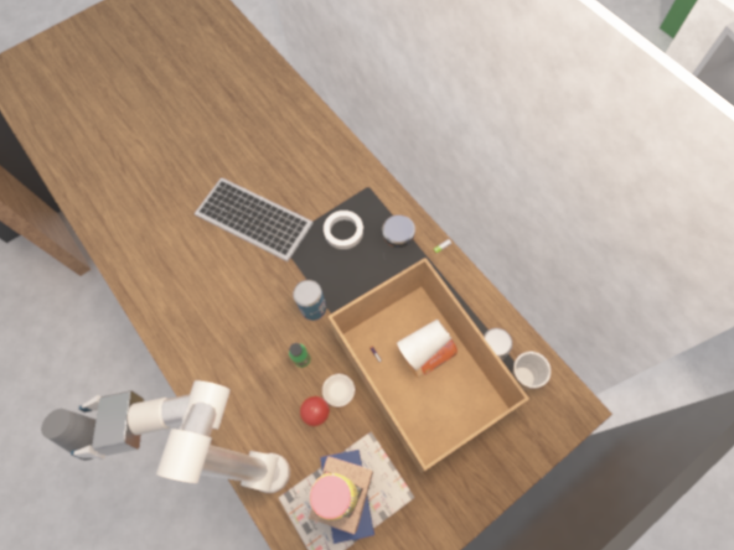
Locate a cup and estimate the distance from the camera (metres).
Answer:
(68,430), 0.920 metres

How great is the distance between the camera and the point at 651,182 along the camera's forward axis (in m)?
1.132

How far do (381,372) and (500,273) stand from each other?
90.5 cm

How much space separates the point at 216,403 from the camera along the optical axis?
92.6 centimetres

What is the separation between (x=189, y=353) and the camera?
1.369m

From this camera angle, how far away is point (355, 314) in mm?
1284

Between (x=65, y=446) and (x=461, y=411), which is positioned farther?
(x=461, y=411)

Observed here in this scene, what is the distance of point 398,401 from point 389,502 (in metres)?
0.222

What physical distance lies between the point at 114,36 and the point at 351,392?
55.05 inches

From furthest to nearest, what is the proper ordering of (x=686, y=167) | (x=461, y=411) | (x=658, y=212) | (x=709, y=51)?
1. (x=709, y=51)
2. (x=461, y=411)
3. (x=658, y=212)
4. (x=686, y=167)

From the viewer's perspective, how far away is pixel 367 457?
1235 millimetres

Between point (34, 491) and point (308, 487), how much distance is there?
1365 millimetres

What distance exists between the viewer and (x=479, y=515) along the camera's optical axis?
1.200 meters

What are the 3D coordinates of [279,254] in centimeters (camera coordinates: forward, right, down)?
(144.4, -23.1, -5.4)

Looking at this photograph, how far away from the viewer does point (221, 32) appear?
5.800 feet

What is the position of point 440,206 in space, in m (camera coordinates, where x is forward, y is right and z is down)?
(2.152, 0.293, -0.272)

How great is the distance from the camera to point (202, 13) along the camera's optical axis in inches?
71.03

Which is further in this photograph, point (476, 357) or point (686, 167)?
point (476, 357)

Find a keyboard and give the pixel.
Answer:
(254,219)
